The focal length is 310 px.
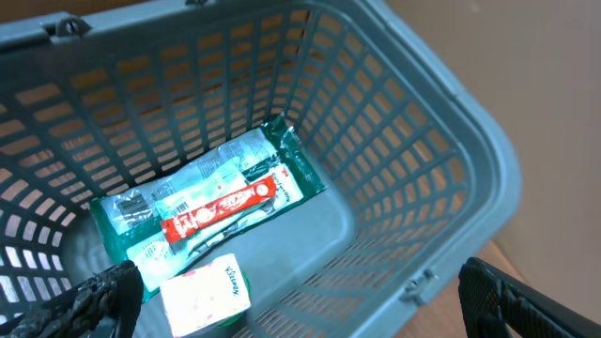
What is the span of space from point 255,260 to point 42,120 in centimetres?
27.7

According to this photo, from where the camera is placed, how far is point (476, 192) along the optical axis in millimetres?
261

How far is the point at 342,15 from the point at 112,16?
21.1 centimetres

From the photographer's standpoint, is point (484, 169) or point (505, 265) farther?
point (505, 265)

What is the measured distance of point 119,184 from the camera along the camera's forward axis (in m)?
0.376

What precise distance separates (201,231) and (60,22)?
252mm

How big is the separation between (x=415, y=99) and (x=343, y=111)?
106mm

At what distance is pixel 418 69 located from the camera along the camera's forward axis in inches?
11.39

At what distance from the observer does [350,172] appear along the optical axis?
434mm

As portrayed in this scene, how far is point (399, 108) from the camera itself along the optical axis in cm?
32.3

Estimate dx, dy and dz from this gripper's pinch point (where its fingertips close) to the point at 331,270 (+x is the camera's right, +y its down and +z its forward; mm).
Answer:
(38, 87, 269)

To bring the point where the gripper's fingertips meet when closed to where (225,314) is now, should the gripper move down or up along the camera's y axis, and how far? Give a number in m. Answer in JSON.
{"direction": "down", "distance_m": 0.102}

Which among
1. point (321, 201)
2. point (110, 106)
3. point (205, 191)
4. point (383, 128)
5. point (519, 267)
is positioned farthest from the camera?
point (519, 267)

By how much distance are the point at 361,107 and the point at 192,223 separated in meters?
0.249

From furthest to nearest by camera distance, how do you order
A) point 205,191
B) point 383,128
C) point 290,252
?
point 290,252
point 205,191
point 383,128

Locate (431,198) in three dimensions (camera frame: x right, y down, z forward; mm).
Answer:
(136, 30, 316)

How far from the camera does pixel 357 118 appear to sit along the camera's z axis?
37.8 cm

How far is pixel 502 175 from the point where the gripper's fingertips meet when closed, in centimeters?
22.6

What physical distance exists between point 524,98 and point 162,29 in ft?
1.469

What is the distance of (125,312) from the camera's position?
83 millimetres

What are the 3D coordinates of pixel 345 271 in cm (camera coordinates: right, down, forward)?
(4.7, 10.9, 32.5)

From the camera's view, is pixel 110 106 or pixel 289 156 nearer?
pixel 110 106

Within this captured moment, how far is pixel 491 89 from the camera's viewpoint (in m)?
0.441

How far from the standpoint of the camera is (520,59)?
0.392 m

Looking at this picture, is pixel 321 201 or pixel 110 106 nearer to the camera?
pixel 110 106

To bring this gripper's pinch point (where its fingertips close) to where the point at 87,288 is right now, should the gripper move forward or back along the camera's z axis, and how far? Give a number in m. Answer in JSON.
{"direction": "back", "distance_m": 0.020}

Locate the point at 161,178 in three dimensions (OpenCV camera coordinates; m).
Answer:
(-0.184, 0.012, 0.400)
